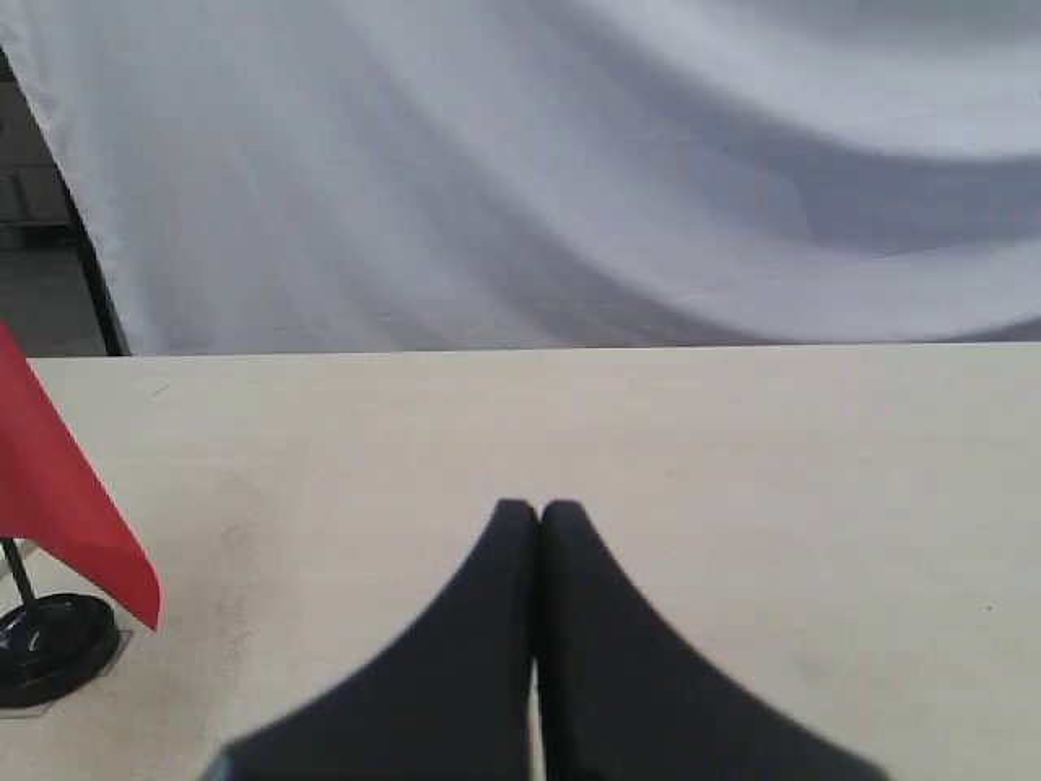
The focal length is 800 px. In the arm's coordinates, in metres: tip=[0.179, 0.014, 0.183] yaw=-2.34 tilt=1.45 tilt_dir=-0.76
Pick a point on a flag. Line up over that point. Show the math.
Flag: pixel (56, 505)
Where the gripper would land: below the image
Offset right in the image: about -0.189 m
Offset up in the image: about 0.166 m
Image right, in the arm's axes = (cos(yaw), sin(yaw)) = (cos(-2.34), sin(-2.34)) = (-0.696, -0.718)
Image up, in the arm's axes = (-sin(yaw), cos(yaw)) = (0.718, -0.696)
Move = offset right * image right + offset up * image up = -0.189 * (-0.696, -0.718) + 0.166 * (0.718, -0.696) = (0.251, 0.020) m
New position = tip + move = (0.179, 0.014) + (0.251, 0.020) = (0.430, 0.034) m
Distance to move = sqrt(0.251^2 + 0.020^2) = 0.252 m
Lined up to begin with (within 0.02 m)? 0.252 >= 0.02, so no
